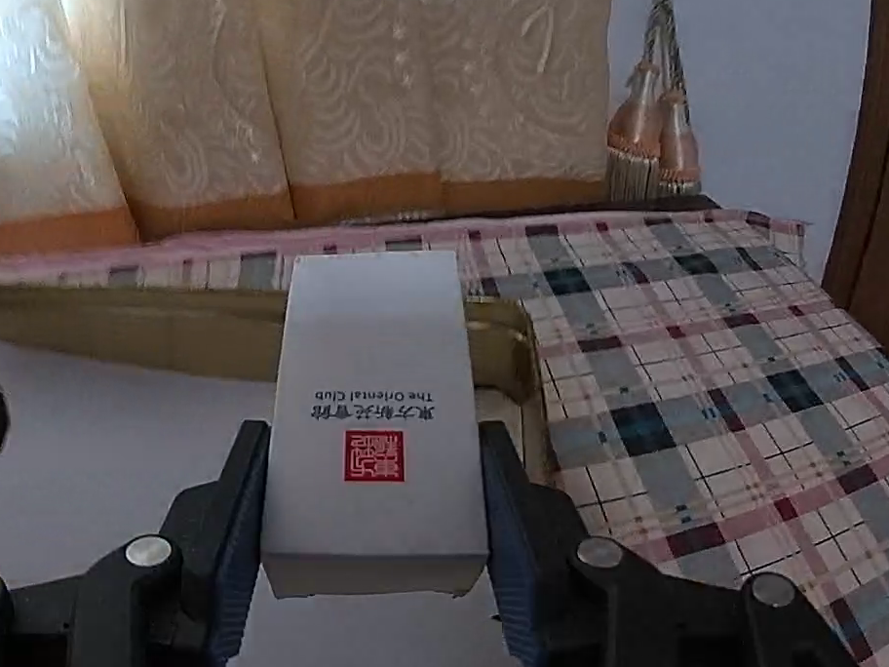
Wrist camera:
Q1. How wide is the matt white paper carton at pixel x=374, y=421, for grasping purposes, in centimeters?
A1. about 4.0 cm

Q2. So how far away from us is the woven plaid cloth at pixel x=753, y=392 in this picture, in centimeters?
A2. about 21.9 cm

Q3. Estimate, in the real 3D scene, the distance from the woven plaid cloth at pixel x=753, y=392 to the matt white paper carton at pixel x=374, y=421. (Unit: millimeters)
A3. about 197 mm

